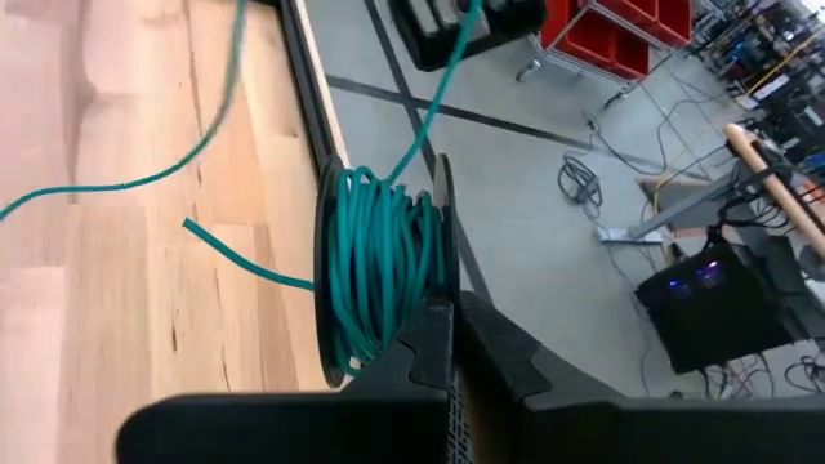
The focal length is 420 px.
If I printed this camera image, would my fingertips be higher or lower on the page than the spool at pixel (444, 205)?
lower
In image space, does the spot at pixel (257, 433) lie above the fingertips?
no
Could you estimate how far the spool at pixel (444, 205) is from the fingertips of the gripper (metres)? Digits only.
0.028
